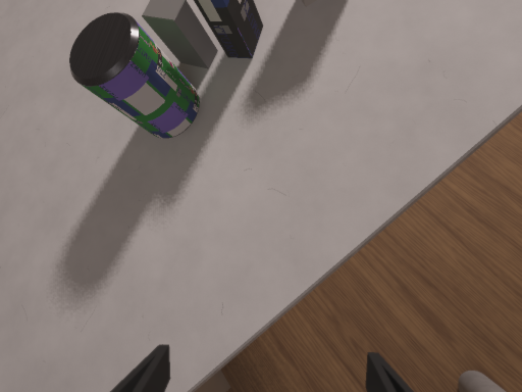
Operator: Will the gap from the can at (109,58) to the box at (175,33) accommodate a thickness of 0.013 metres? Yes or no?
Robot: Yes.
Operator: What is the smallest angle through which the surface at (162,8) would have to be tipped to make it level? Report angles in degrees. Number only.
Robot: 0
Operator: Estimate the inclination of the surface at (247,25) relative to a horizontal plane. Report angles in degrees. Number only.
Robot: 90
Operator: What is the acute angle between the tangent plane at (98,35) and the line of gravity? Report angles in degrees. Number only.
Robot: 90
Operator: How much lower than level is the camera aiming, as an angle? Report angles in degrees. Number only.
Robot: 66
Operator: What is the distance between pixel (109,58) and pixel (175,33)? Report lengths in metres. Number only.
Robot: 0.091
